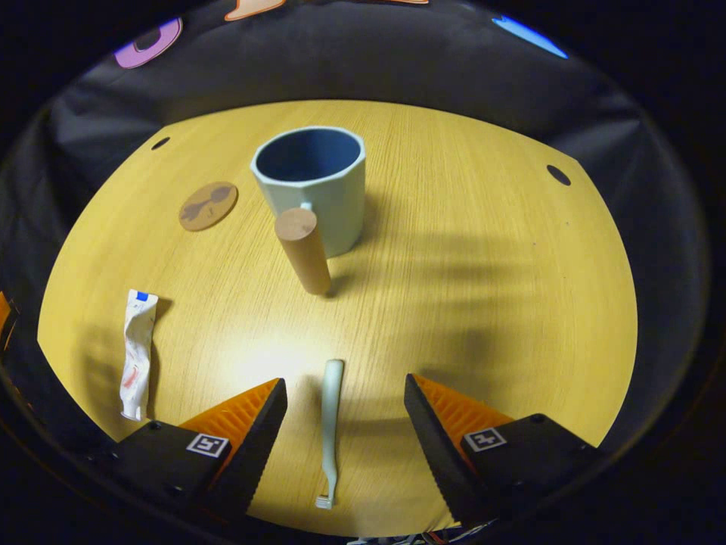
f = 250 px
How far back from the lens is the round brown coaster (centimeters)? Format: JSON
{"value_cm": 23.1}
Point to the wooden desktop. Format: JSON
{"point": [478, 303]}
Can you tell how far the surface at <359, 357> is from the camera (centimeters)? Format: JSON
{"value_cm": 16.8}
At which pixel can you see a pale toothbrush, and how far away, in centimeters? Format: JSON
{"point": [331, 423], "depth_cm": 14.0}
